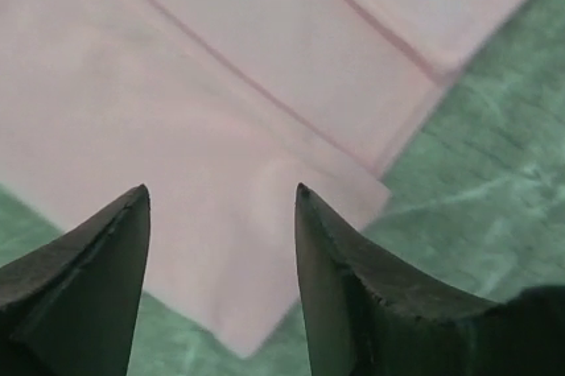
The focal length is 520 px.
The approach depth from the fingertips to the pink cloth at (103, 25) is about 12.7 centimeters.
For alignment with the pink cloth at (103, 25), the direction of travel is left.
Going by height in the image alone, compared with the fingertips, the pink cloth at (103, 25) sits higher.
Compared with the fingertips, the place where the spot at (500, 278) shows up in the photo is lower.
